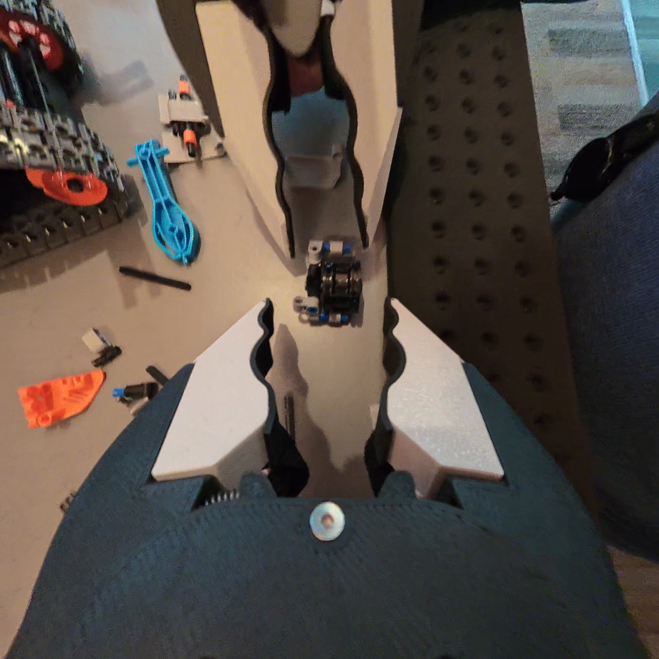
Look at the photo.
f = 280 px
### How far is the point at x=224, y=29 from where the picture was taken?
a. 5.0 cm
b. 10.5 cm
b

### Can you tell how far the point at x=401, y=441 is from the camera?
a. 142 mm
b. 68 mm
b

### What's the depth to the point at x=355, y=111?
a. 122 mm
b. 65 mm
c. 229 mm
a

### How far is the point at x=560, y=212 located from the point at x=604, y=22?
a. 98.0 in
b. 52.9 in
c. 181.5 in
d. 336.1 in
a

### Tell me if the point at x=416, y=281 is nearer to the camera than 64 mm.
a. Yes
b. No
b

